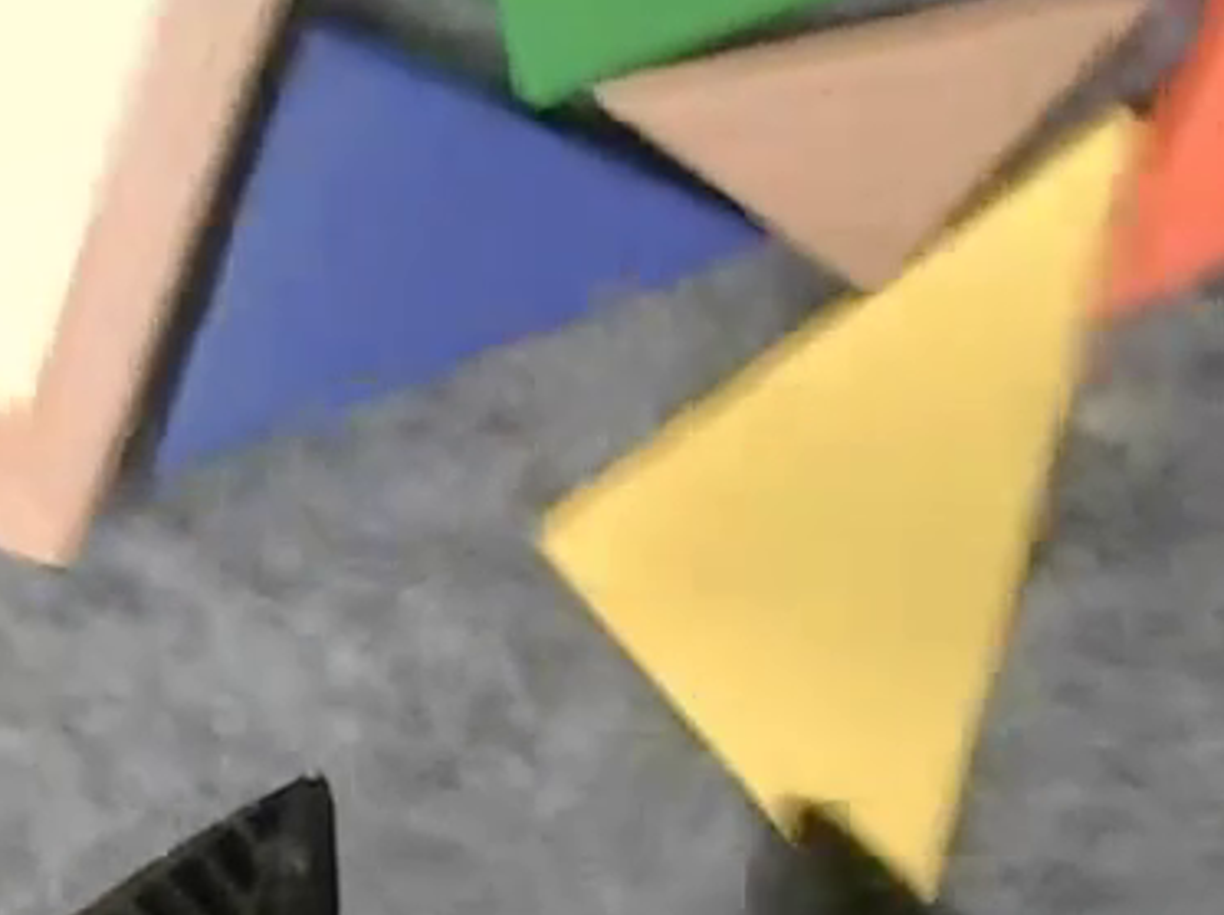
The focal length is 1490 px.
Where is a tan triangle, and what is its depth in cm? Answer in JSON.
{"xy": [871, 103], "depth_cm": 13.6}
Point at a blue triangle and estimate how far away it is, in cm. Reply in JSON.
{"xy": [398, 234], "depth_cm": 14.5}
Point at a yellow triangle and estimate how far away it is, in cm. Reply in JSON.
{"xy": [858, 546], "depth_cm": 16.0}
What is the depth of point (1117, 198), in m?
0.14
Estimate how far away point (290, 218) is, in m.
0.14
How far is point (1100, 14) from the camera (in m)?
0.13
